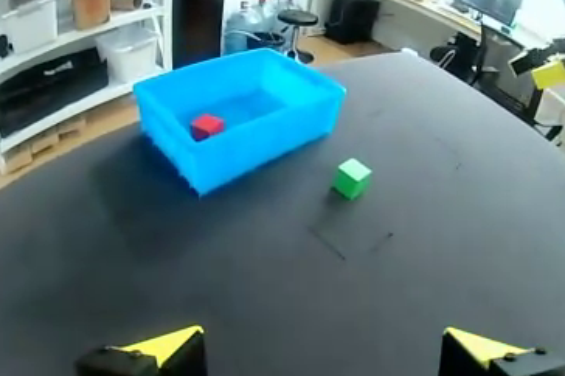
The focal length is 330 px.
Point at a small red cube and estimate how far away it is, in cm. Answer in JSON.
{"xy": [205, 125], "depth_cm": 36.0}
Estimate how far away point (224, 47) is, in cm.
199.4
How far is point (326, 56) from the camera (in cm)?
244.4
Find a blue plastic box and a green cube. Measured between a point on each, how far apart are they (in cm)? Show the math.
Blue plastic box: pixel (284, 112), depth ≈ 34.5 cm
Green cube: pixel (354, 174), depth ≈ 36.1 cm
Difference across the image ≈ 10.2 cm
Depth difference = 36.1 - 34.5 = 1.6 cm
Straight-line distance = √(difference across the image² + depth difference²) = √(10.2² + 1.6²) = 10.3 cm
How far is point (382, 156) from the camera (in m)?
0.446
